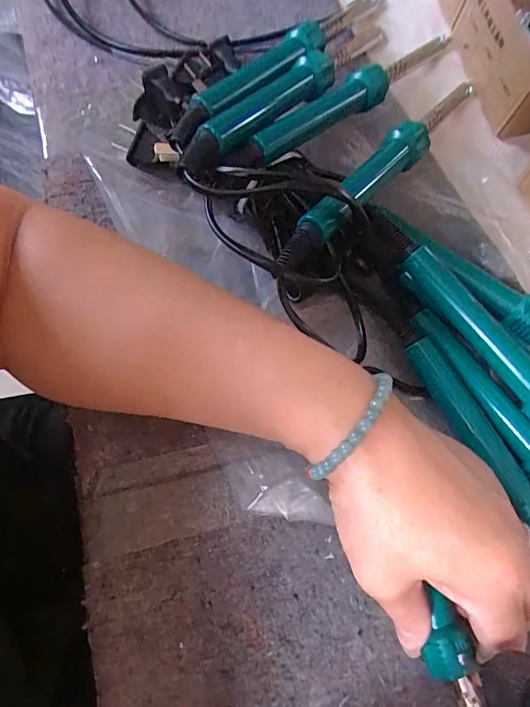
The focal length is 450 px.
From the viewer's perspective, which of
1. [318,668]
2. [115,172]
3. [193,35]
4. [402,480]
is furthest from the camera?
[193,35]

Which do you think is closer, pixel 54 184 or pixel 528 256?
pixel 528 256

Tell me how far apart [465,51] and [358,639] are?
1.301 ft

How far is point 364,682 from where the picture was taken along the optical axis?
0.215 metres

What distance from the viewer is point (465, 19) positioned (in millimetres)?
328

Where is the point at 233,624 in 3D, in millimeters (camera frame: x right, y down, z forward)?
(-15, 133, 220)

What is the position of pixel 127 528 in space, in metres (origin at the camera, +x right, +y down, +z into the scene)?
(-0.071, 0.090, 0.231)

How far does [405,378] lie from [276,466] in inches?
3.52

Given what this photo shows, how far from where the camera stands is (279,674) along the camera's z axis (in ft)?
0.704

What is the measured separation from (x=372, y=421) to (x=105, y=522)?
0.150 metres

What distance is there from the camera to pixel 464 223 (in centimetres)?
26.8

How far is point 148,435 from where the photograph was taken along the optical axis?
24.9cm

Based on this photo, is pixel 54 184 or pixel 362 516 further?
pixel 54 184

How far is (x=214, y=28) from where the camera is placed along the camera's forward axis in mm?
343

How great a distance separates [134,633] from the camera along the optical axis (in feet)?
0.709

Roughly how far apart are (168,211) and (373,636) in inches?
10.37

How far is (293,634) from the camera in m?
0.220

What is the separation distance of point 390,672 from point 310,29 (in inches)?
14.58

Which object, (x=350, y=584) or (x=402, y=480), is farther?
(x=350, y=584)

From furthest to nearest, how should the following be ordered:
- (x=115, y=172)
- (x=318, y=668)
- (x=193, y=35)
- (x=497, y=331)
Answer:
(x=193, y=35)
(x=115, y=172)
(x=497, y=331)
(x=318, y=668)

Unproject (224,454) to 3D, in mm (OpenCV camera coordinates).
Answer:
(-22, 55, 244)

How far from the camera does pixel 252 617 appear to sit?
0.222 meters

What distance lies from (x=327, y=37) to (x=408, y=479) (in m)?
0.289
